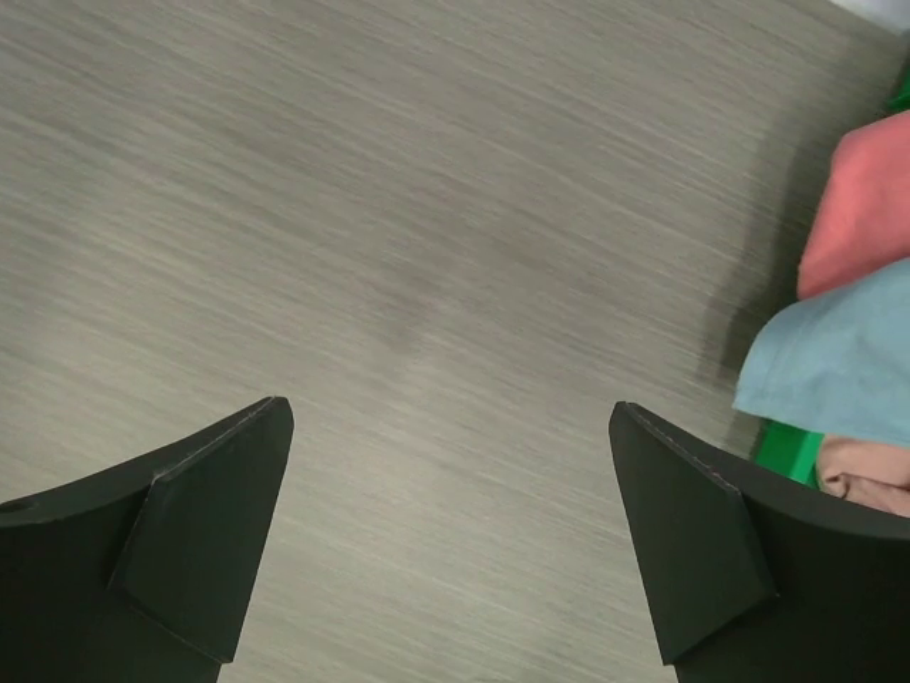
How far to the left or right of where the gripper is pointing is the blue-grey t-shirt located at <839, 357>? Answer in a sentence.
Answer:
That's 23.1 cm to the right.
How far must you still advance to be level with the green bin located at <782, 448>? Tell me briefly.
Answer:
10.3 cm from the fingertips.
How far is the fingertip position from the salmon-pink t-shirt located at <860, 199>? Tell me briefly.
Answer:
31.5 cm.
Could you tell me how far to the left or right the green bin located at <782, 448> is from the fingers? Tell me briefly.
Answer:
Around 22.2 cm to the right.
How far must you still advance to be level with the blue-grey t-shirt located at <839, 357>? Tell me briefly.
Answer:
Something like 12.3 cm.
